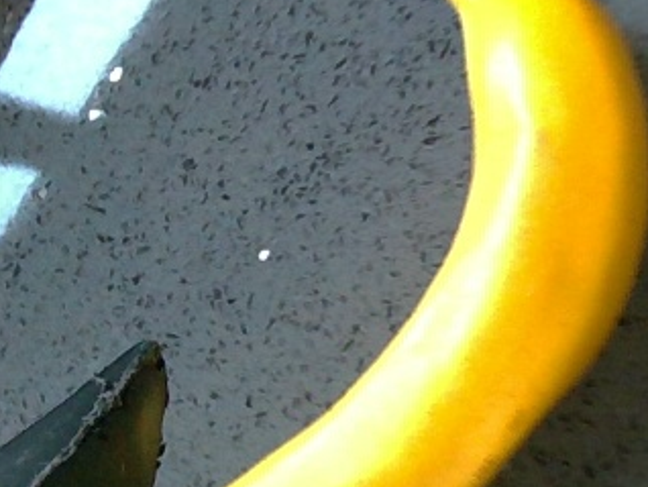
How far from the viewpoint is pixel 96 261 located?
21.7cm

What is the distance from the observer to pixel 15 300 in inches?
8.77

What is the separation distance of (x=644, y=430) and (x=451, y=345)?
56 mm

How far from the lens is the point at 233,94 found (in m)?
0.208

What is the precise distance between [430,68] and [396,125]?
0.053 feet

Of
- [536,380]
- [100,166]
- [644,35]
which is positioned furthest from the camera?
[100,166]

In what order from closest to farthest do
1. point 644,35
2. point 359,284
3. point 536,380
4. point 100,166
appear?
point 536,380, point 644,35, point 359,284, point 100,166

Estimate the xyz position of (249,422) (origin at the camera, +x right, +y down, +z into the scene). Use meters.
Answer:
(-0.017, 0.043, 0.203)

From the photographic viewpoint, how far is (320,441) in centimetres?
15.8

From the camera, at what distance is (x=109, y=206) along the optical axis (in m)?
0.217

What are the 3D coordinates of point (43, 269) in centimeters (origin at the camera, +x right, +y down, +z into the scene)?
(-7.1, 0.6, 22.1)

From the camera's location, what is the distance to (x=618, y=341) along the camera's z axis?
17.4 cm

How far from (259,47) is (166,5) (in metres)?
0.029

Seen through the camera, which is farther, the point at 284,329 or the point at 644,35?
the point at 284,329

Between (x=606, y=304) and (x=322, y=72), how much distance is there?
0.093 metres

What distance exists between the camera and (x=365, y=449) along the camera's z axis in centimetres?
15.2

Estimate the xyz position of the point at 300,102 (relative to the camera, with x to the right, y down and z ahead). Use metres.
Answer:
(-0.005, -0.035, 0.202)

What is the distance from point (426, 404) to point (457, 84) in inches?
3.15

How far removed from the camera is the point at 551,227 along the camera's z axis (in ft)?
0.476

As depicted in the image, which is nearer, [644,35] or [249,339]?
[644,35]

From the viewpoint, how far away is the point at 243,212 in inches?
8.10

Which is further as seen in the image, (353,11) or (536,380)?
(353,11)

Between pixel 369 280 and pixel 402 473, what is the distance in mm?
57
